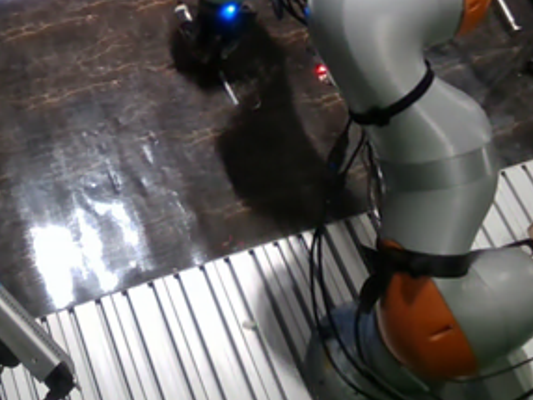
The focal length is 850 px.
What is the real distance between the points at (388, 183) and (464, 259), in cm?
11.9
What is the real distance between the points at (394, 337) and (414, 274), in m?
0.081
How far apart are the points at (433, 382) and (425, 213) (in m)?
0.199
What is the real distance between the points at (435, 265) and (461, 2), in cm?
29.4
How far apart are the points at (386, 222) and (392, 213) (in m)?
0.016
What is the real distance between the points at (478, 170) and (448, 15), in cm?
17.7
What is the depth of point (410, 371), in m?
0.977
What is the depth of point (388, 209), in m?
0.997
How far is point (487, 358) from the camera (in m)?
0.963
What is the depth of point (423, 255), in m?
0.957
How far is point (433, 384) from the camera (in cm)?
97.7
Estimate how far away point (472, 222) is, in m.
0.957
